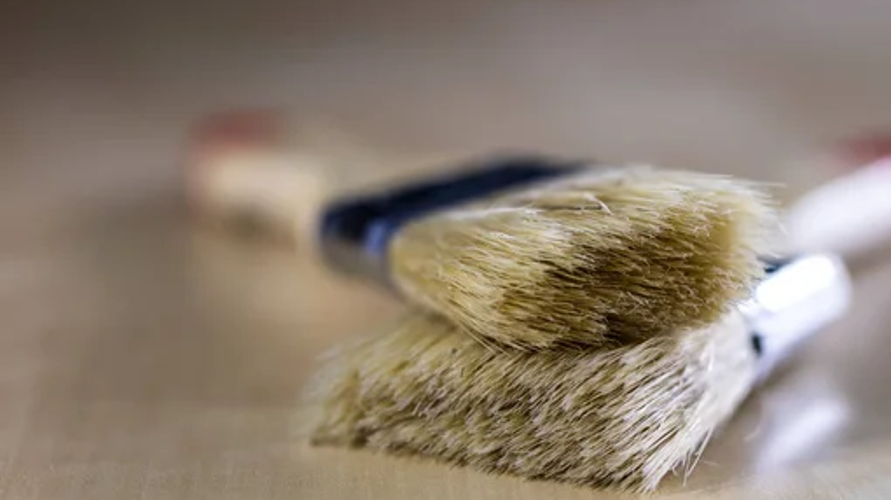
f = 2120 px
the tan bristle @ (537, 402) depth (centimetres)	29.8
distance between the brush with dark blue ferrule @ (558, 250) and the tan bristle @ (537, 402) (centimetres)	2.2
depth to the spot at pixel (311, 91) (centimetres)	53.7
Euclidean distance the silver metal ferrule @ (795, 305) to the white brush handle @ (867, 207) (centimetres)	7.2
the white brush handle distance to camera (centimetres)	39.0
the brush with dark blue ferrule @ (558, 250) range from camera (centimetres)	29.6
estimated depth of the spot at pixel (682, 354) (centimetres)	29.7
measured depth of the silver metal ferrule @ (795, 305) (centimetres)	32.3
